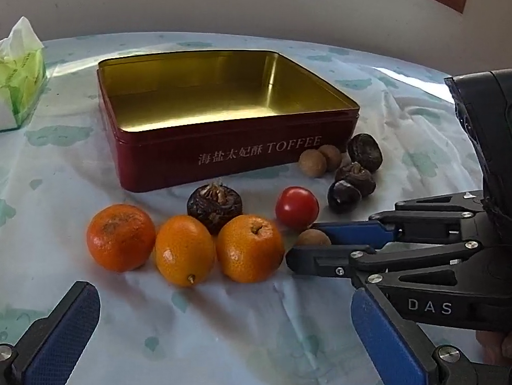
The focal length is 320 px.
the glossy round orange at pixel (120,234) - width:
4.0 cm
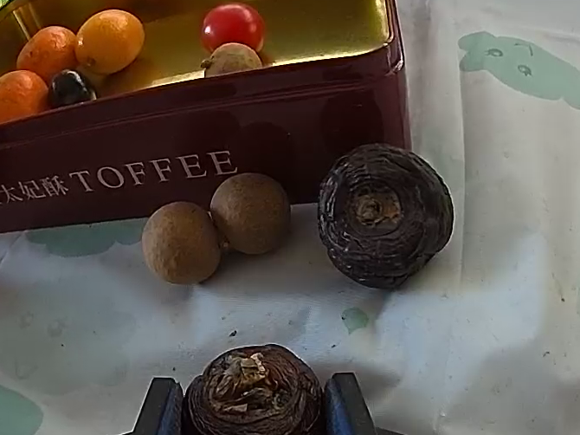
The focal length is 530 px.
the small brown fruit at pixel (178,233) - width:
2.3 cm
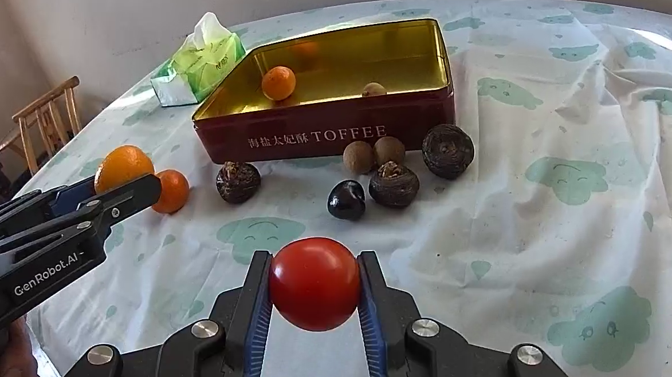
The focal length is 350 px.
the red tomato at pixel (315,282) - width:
2.8 cm
